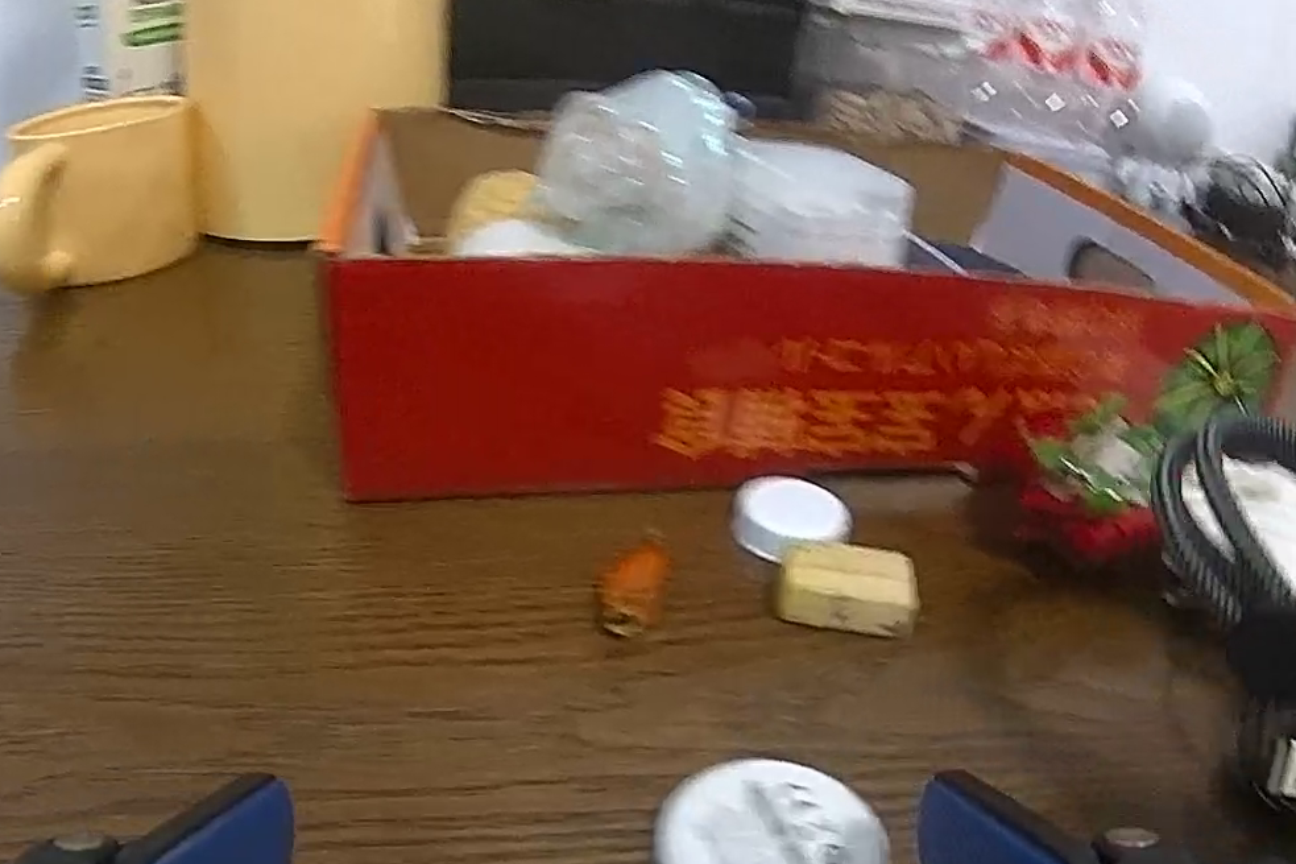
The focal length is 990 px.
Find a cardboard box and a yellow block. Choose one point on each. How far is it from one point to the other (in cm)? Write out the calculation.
Cardboard box: at (477, 373), depth ≈ 25.0 cm
Yellow block: at (851, 588), depth ≈ 23.1 cm
Offset across the image ≈ 10.6 cm
Depth offset = 25.0 - 23.1 = 1.9 cm
Straight-line distance = √(offset across the image² + depth offset²) = √(10.6² + 1.9²) = 10.8 cm
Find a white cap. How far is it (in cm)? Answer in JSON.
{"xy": [770, 856], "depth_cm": 16.7}
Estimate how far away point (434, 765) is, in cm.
19.3
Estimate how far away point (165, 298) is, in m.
0.40
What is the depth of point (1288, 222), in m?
0.70
